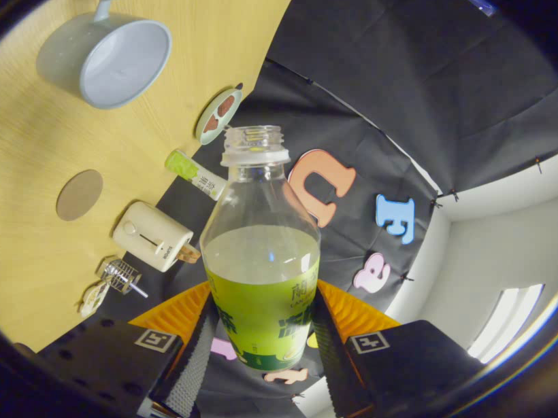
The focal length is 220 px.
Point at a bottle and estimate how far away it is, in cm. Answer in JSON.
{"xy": [260, 234], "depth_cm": 10.0}
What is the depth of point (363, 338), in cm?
6.5
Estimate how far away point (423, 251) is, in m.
1.171
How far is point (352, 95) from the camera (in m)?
0.880
